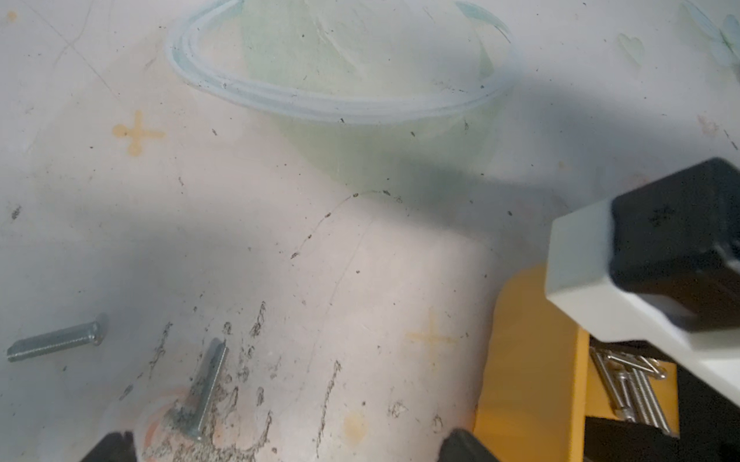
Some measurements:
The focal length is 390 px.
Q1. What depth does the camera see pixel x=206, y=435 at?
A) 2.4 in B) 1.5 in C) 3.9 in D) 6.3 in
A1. D

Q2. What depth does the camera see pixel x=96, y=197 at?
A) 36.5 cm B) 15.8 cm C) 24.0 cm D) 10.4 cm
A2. B

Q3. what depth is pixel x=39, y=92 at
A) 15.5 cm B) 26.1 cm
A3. A

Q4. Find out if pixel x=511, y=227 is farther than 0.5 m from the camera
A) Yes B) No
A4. B

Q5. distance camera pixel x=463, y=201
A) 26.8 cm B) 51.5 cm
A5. A

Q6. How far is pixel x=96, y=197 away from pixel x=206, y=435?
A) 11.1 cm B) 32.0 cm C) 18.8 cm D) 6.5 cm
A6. A

